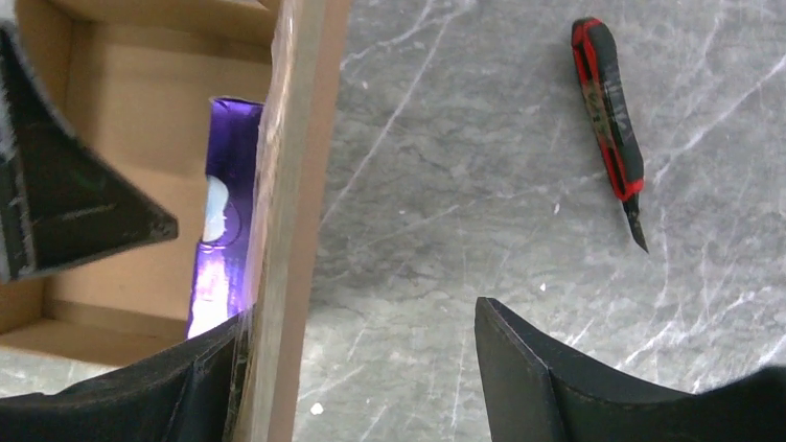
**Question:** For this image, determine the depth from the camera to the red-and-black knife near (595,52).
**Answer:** 13.2 in.

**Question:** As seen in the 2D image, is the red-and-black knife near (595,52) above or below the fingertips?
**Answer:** Above.

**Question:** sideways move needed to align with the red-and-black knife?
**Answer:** 5.9 in right.

